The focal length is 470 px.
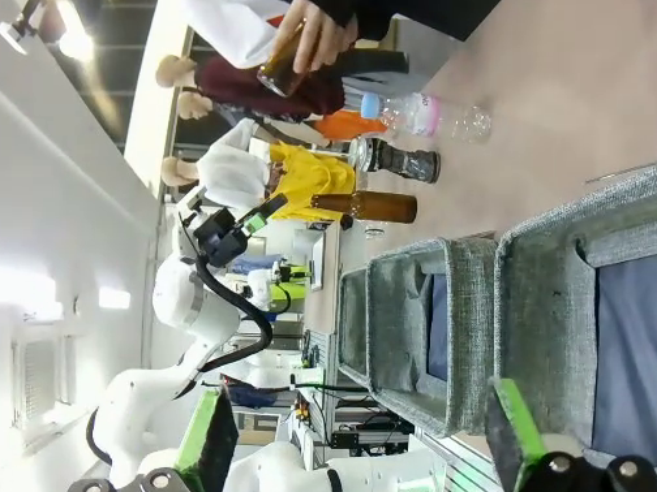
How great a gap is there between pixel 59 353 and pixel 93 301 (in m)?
0.800

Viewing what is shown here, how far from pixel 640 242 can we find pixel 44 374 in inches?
129.41

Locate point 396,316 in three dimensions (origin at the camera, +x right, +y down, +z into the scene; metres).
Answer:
(0.110, 0.114, 0.745)

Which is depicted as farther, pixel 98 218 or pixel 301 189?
pixel 98 218

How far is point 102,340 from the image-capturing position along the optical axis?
387.7 cm

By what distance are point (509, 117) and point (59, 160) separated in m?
3.171

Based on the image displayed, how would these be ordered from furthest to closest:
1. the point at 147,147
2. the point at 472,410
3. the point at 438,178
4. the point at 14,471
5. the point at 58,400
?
the point at 147,147 → the point at 58,400 → the point at 14,471 → the point at 438,178 → the point at 472,410

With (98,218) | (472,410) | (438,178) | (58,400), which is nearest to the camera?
(472,410)

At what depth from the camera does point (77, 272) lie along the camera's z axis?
10.897 feet

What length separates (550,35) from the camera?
1.475 ft

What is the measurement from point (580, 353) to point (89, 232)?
3.889m

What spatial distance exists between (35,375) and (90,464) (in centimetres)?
115.4

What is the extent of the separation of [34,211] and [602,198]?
3089 mm

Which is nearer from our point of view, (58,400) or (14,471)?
(14,471)

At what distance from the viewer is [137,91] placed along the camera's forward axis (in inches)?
218.23

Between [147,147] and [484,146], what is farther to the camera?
[147,147]

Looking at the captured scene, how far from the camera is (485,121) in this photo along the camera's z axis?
1.963ft

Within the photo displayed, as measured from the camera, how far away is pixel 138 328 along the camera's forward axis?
5142 mm

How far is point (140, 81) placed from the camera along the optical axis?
5.549m

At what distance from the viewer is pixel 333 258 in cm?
263.8

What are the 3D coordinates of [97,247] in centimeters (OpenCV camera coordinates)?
(-201.7, 0.0, 378.3)

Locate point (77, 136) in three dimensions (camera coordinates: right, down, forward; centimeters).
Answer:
(-189.6, -84.6, 316.4)

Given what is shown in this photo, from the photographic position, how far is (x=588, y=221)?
32.2 cm
